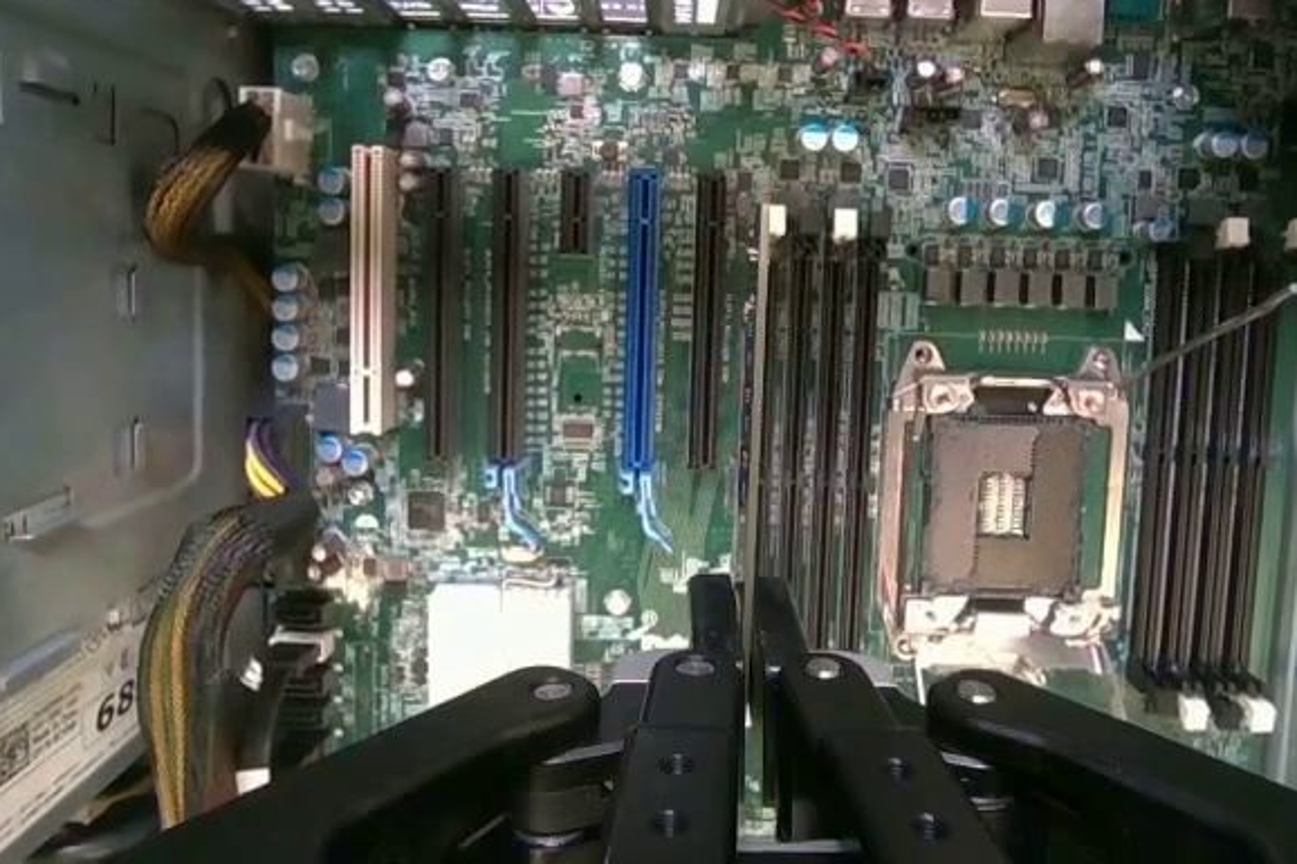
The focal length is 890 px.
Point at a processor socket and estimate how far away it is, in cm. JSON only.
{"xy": [1001, 497], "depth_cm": 27.8}
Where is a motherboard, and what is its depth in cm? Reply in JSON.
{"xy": [586, 81], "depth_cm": 27.1}
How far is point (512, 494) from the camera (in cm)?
26.5
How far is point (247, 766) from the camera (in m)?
0.236
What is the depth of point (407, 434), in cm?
27.9
